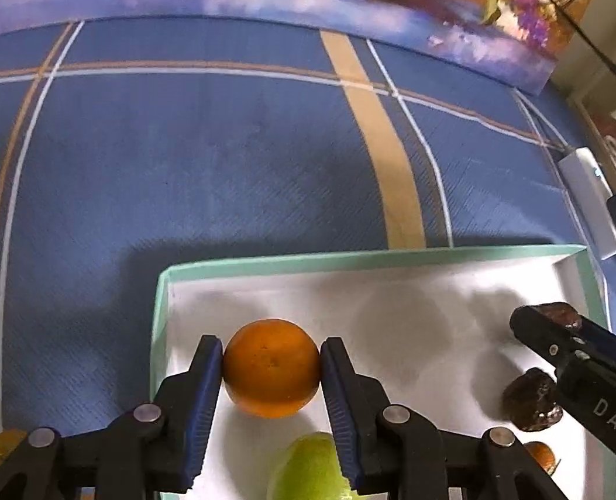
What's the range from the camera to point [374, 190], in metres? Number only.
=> 0.191
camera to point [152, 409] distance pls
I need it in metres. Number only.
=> 0.070
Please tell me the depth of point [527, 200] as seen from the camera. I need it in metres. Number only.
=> 0.249
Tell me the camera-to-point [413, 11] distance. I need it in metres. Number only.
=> 0.250
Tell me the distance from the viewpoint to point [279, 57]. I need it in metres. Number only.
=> 0.220
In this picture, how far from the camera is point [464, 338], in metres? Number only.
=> 0.180
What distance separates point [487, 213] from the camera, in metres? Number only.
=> 0.219
